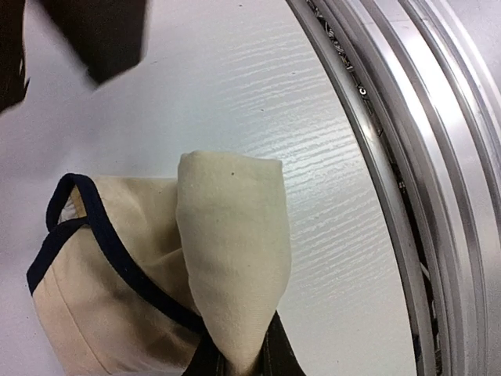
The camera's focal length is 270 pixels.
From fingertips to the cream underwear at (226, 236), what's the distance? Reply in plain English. The distance from the fingertips to the cream underwear at (226, 236) is 0.044 m.
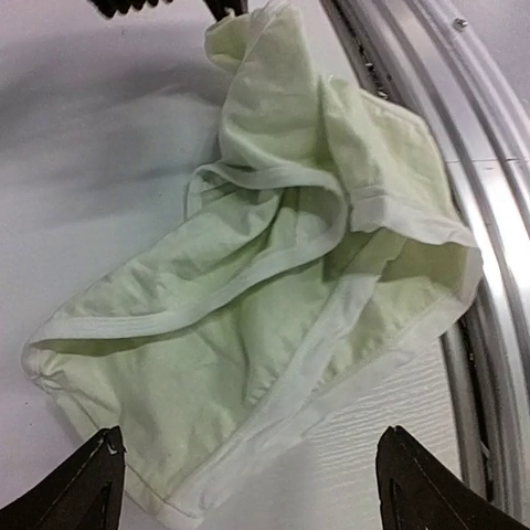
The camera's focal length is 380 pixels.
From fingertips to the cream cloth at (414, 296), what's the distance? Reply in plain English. The distance from the fingertips to the cream cloth at (414, 296) is 0.115 m.
